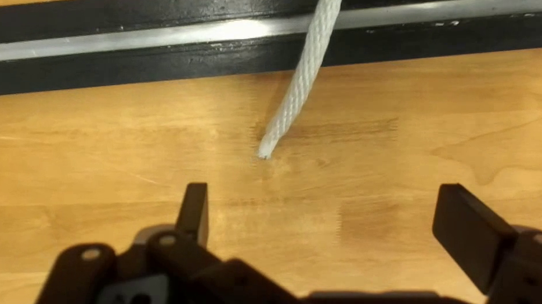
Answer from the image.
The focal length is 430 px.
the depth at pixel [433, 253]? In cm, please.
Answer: 43.7
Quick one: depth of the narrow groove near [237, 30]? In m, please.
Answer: 0.323
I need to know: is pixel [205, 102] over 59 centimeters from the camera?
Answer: No
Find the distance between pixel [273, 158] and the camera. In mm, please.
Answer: 407
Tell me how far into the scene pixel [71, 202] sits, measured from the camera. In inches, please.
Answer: 16.4
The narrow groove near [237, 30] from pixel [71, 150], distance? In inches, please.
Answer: 8.1
